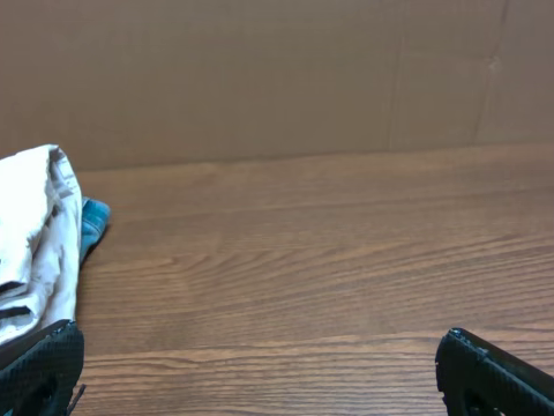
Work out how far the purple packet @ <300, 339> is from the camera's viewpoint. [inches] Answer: no purple packet in this image
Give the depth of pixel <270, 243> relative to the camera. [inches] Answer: 16.4
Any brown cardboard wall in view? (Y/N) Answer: Y
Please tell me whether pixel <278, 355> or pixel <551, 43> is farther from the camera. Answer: pixel <551, 43>
